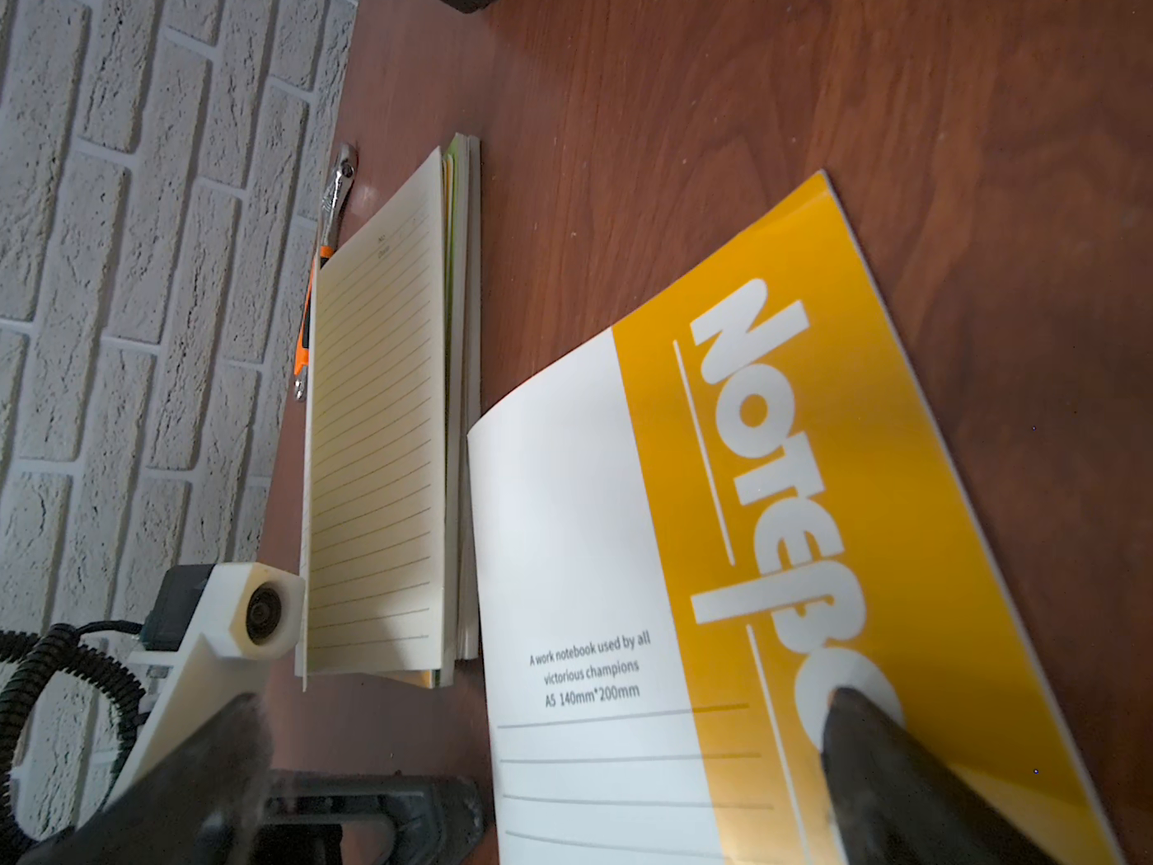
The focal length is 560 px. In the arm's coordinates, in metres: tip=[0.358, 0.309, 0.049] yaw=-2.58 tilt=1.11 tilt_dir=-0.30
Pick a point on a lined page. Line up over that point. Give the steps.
Lined page: at (376, 438)
Going straight down, the gripper lands at: (703, 698)
Error right in the picture ~ -0.150 m
Error up in the picture ~ 0.078 m
Picture right, in the arm's axes = (cos(yaw), sin(yaw)) = (cos(-2.58), sin(-2.58)) = (-0.846, -0.533)
Picture up, in the arm's axes = (-sin(yaw), cos(yaw)) = (0.533, -0.846)
Move = error right * picture right + error up * picture up = -0.150 * (-0.846, -0.533) + 0.078 * (0.533, -0.846) = (0.168, 0.014) m
Goal = tip + move = (0.358, 0.309) + (0.168, 0.014) = (0.526, 0.323) m
Distance to move = sqrt(0.168**2 + 0.014**2) = 0.169 m
Lined up before moving (within 0.02 m)? 0.169 >= 0.02, so no
